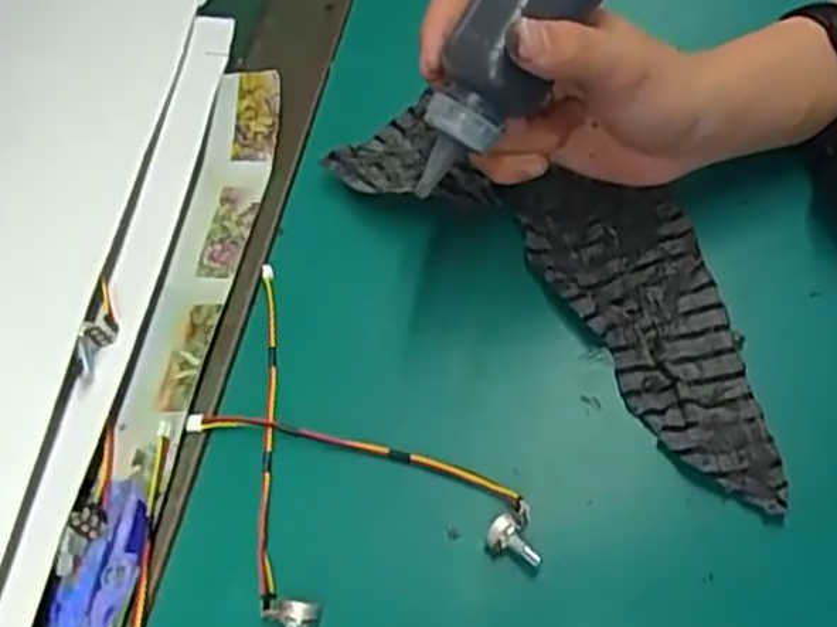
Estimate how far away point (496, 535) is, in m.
0.36
